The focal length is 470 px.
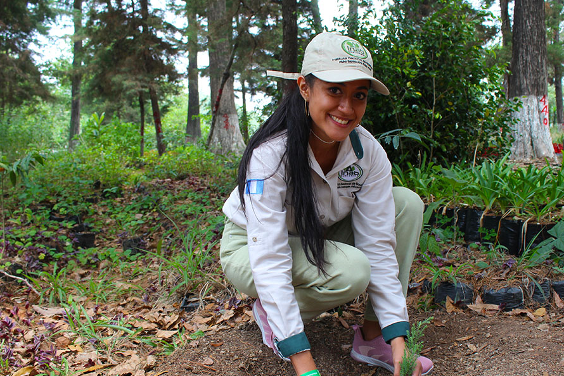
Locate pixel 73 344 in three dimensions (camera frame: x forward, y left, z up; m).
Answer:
(2.32, 1.01, -0.76)

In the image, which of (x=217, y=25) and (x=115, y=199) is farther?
(x=217, y=25)

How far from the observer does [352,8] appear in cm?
1162

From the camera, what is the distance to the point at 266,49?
29.5 feet

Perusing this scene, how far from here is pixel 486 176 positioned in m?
3.32

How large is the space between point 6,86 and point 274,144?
1053 cm

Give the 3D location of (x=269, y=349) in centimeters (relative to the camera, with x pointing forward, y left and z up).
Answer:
(217, 6, -75)

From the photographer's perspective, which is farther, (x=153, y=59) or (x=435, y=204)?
(x=153, y=59)

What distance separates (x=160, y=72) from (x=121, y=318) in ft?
19.5

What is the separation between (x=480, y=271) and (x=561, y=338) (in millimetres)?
745

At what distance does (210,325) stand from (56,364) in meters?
0.73

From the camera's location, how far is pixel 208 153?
703 centimetres

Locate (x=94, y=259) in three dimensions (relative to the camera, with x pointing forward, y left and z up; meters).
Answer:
(3.65, 1.41, -0.55)

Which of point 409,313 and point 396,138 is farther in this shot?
point 396,138

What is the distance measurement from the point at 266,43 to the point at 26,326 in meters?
7.10

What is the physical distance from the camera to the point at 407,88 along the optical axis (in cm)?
399

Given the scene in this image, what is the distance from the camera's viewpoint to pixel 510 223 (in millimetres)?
2913

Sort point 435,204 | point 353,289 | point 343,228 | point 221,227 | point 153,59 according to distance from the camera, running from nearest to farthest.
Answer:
point 353,289
point 343,228
point 435,204
point 221,227
point 153,59

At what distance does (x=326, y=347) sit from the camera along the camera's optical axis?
2210 millimetres

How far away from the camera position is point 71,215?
4660 mm

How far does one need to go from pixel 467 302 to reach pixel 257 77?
12197 mm

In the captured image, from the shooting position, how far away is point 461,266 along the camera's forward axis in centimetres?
264

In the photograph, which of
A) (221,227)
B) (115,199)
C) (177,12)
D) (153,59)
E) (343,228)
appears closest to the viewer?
(343,228)
